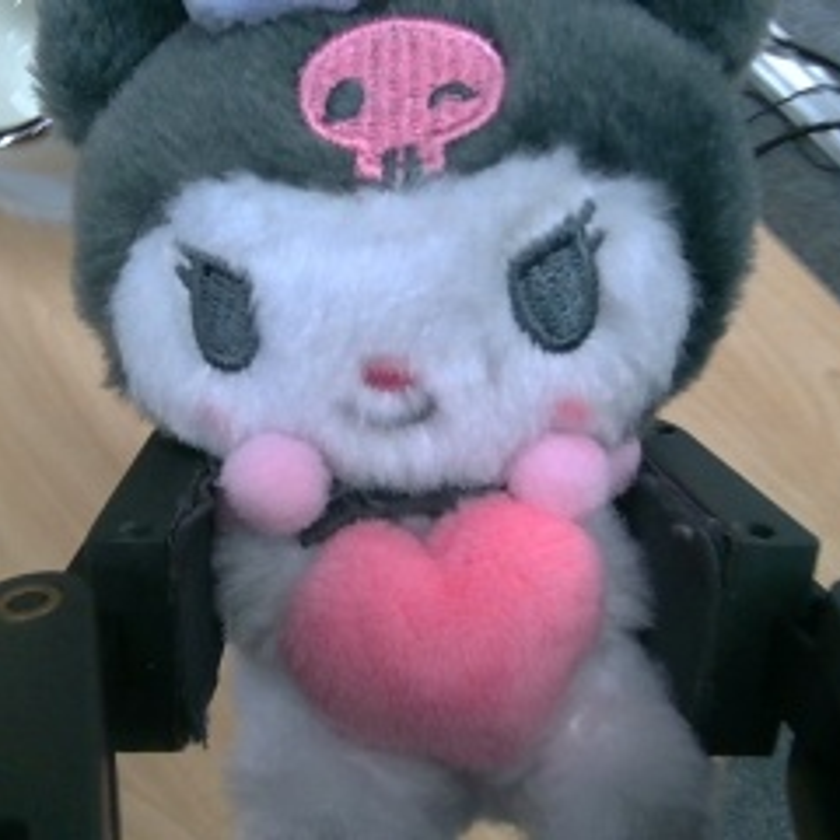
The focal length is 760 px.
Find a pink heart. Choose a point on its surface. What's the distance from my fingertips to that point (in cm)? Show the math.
Where the fingertips would meet: pixel (405, 463), depth ≈ 11.2 cm
Pink heart: pixel (442, 624), depth ≈ 6.9 cm
Forward = object depth - fingertip depth = 6.9 - 11.2 = -4.3 cm
Right of the fingertips ≈ 0.0 cm
Down from the fingertips ≈ 1.2 cm
Total distance = sqrt(forward^2 + right^2 + down^2) = sqrt((-4.3)^2 + 0.0^2 + 1.2^2) = 4.5 cm
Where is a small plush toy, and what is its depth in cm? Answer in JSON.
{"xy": [414, 208], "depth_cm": 7.1}
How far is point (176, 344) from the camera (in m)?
0.076
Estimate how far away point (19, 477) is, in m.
0.303
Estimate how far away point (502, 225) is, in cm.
7.0
